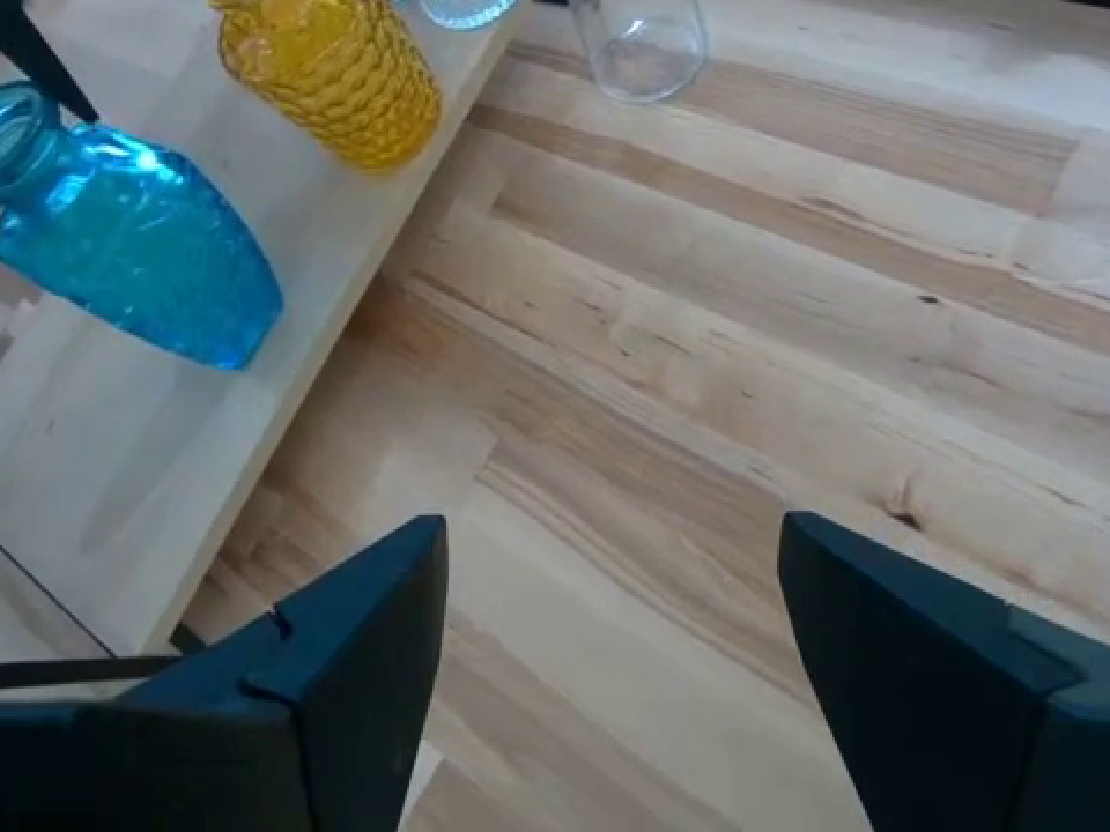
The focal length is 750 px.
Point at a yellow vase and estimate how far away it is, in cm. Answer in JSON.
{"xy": [320, 54], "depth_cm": 29.0}
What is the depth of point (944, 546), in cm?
27.6
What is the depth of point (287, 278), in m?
0.362
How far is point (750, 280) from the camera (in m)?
0.331
